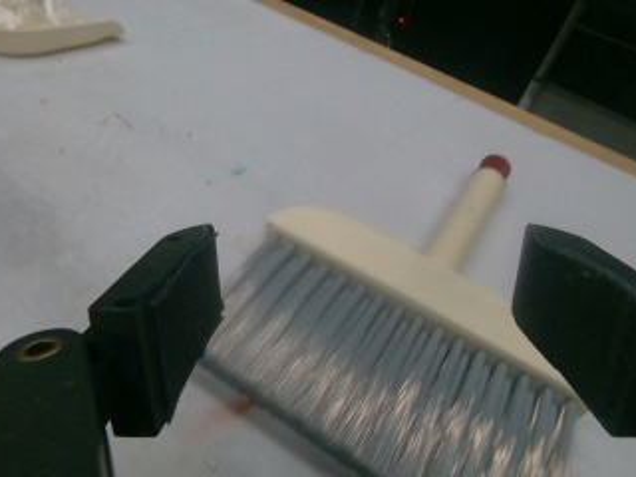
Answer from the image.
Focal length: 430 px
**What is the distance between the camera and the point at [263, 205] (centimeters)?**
24.8 centimeters

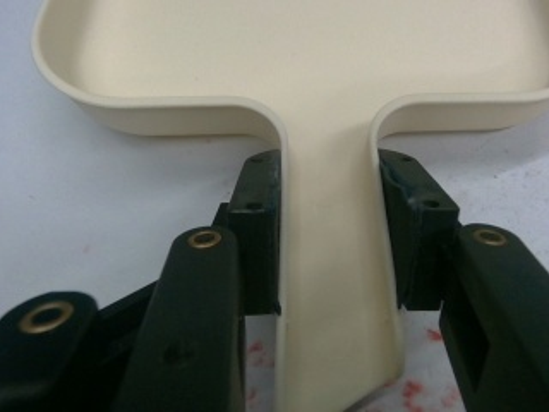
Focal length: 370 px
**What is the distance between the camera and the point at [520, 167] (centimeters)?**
11.1 centimeters

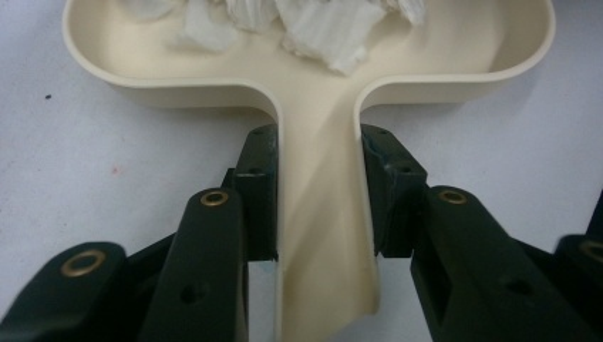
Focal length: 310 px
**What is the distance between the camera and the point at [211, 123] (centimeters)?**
12.9 centimeters

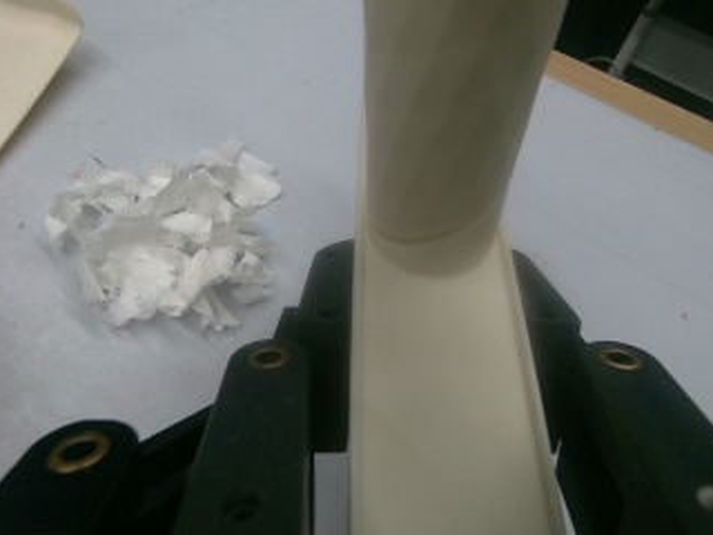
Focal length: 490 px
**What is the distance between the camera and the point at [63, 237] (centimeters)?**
21.2 centimeters

